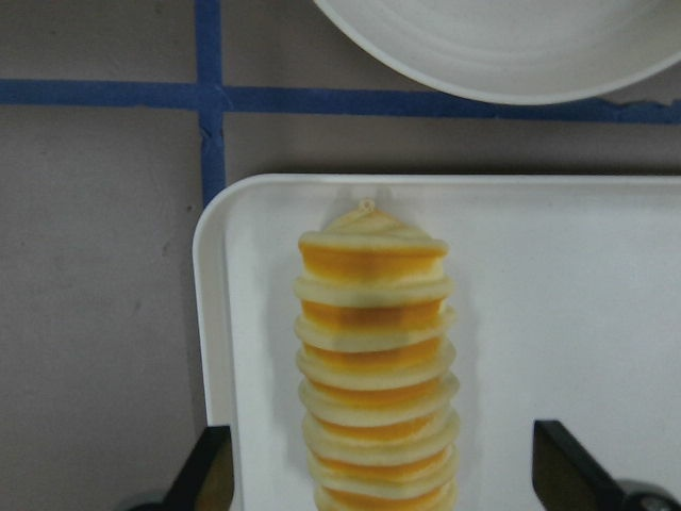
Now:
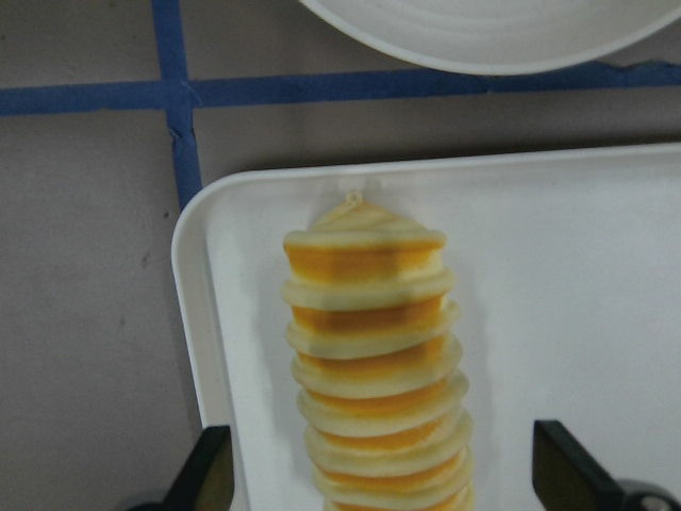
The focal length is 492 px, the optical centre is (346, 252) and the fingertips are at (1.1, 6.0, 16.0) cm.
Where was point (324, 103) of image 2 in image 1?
[345, 116]
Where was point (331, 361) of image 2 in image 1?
[335, 353]
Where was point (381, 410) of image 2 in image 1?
[378, 402]
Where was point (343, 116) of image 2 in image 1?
[362, 129]
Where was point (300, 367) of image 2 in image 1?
[305, 358]
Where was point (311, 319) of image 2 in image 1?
[319, 314]
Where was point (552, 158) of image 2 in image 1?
[550, 181]
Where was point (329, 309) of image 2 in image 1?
[337, 305]
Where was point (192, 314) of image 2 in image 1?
[206, 303]
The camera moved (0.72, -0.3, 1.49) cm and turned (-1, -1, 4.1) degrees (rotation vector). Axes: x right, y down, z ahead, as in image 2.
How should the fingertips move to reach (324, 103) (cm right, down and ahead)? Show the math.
Match in image 1: (345, 116)
Lens distortion: small
Corrected for the turn = (345, 116) rotated by (1, 1, -4.1) degrees = (344, 107)
Parallax in x = 344 - 324 = 20 px
Pixels from centre = 344 - 346 = -2 px
Depth = (focal length · move right - pixels from centre · move ahead) / parallax = (492 · 0.72 - (-2) · 1.49) / 20 = (354.24 - (-2.98)) / 20 = 357.22 / 20 = 17.9 cm
Right of the camera = (x - centre x) · depth / focal length = (324 - 346) · 17.9 / 492 = -0.8 cm
Down from the camera = (y - centre y) · depth / focal length = (103 - 252) · 17.9 / 492 = -5.4 cm
Offset = (right, down, depth) - fingertips = (-0.8, -5.4, 17.9) - (1.1, 6.0, 16.0) = (-1.9, -11.4, 1.9) cm
Would the fingertips close on that exact spot? no
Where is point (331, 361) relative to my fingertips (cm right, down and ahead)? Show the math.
Match in image 1: (335, 353)
Lens distortion: small
Corrected for the turn = (335, 353) rotated by (1, 1, -4.1) degrees = (351, 344)
Parallax in x = 351 - 331 = 20 px
Pixels from centre = 351 - 346 = 5 px
Depth = (focal length · move right - pixels from centre · move ahead) / parallax = (492 · 0.72 - 5 · 1.49) / 20 = (354.24 - 7.45) / 20 = 346.79 / 20 = 17.3 cm
Right of the camera = (x - centre x) · depth / focal length = (331 - 346) · 17.3 / 492 = -0.5 cm
Down from the camera = (y - centre y) · depth / focal length = (361 - 252) · 17.3 / 492 = 3.8 cm
Offset = (right, down, depth) - fingertips = (-0.5, 3.8, 17.3) - (1.1, 6.0, 16.0) = (-1.6, -2.2, 1.3) cm
Would the fingertips close on that exact spot? no
